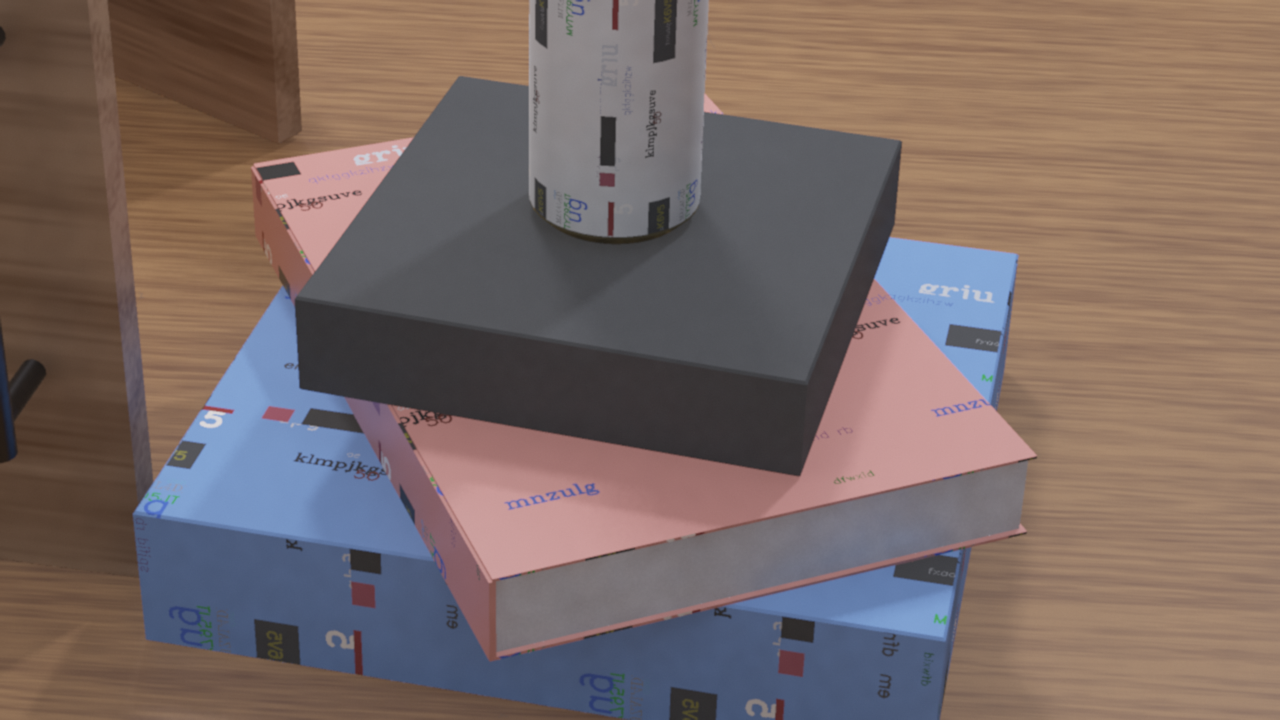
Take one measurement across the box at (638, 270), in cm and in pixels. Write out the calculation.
Actual span ≈ 15.9 cm
Opposite edges: (352, 221), (862, 310)
Span in the image = √((862 − 352)² + (310 − 221)²) = 518 px
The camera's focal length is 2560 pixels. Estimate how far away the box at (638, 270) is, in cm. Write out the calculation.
Depth = focal length × actual span / span in the image = 2560 × 15.9 / 518 = 78.6 cm
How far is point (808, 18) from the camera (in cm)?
117.4
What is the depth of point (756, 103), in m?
1.101
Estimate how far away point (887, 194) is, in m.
0.826
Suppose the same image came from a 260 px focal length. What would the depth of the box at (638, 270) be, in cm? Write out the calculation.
Depth = focal length × actual span / span in the image = 260 × 15.9 / 518 = 8.0 cm
